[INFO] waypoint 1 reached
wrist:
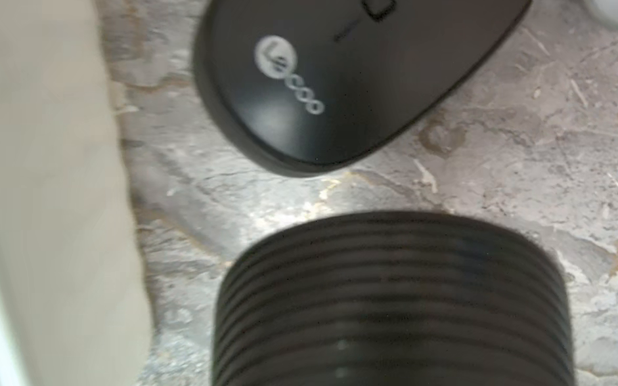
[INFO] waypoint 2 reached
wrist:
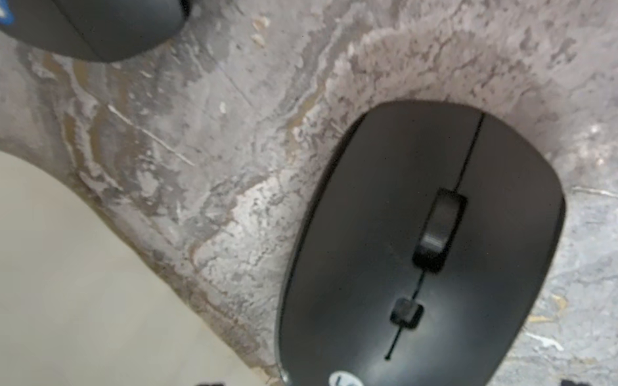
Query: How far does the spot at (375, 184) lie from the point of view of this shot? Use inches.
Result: 3.7in.
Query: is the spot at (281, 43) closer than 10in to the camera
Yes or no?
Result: Yes.
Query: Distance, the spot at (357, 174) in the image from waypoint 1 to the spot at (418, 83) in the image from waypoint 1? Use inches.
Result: 1.8in.
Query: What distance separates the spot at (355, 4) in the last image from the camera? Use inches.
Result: 3.7in.
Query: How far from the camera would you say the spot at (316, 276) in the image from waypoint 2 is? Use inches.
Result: 4.2in.
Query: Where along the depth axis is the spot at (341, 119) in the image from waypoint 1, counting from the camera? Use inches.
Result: 4.4in.
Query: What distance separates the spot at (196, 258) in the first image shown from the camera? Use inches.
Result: 6.8in.
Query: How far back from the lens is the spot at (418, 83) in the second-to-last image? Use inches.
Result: 4.3in.
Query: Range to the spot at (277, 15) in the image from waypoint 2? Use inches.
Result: 4.0in.
